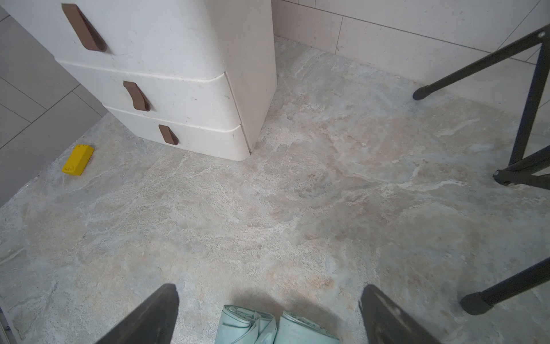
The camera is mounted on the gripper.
How far are the fingers' ends from the green umbrella at (245, 326)?
[A] 9.6 inches [B] 6.3 inches [C] 2.7 inches [D] 4.1 inches
Answer:
B
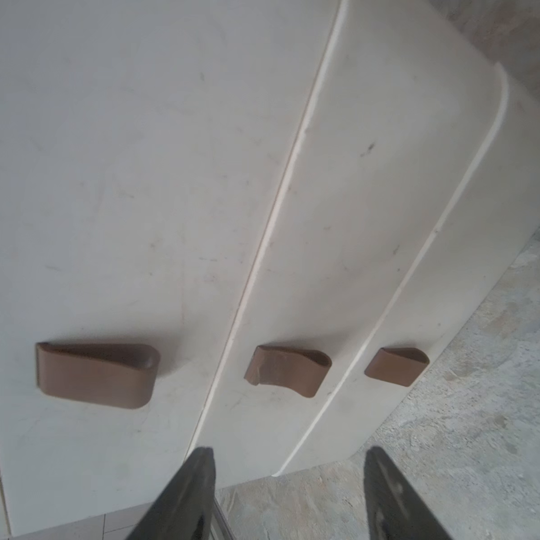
How far are the fingers' ends from the brown handle at (282, 366)?
[A] 0.9 inches [B] 0.4 inches [C] 2.0 inches [D] 4.3 inches
Answer:
C
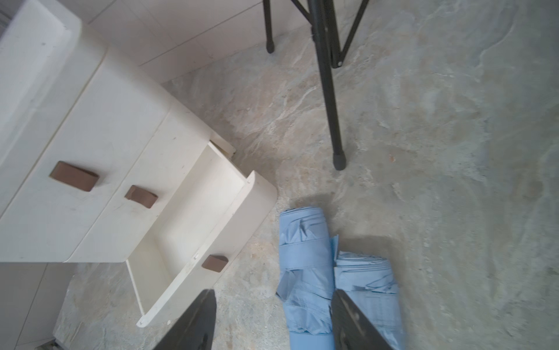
How far are the fingers' ends from the drawer at (115, 117)?
[A] 19.3 inches [B] 2.6 inches [C] 9.9 inches [D] 5.1 inches
Answer:
C
